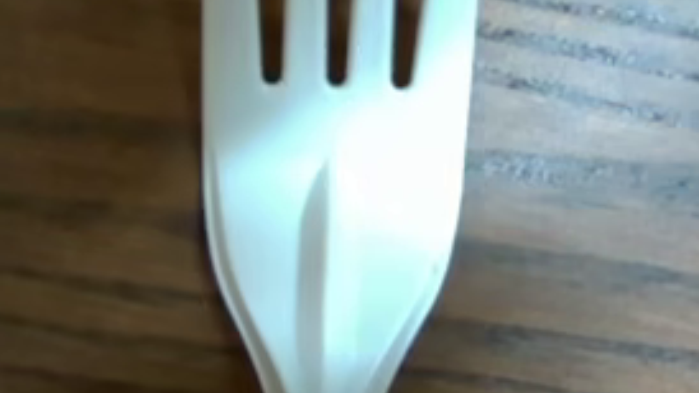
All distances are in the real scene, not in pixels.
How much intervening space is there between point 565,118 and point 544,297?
20 millimetres

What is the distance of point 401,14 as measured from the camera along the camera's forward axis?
84mm

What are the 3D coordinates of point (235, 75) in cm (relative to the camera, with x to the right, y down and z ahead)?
(-1.2, -1.2, 8.4)

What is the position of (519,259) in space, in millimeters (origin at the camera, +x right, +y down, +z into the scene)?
(18, 7, 91)

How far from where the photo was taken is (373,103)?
85 mm

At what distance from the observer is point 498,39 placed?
85 millimetres

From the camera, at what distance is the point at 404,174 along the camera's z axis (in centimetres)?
8.7

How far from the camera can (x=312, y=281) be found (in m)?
0.087

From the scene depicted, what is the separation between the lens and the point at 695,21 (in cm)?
8.5

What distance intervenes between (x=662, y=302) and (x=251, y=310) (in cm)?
4.5

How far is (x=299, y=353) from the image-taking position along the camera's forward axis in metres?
0.089

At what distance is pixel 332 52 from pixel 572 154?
0.027m

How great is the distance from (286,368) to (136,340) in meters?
0.018

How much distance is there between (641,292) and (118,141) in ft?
0.194

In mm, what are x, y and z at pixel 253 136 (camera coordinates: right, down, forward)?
(-10, -6, 85)

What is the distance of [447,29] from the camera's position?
0.277ft

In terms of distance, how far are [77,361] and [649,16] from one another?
72 mm

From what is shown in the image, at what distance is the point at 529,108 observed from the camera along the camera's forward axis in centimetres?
8.7
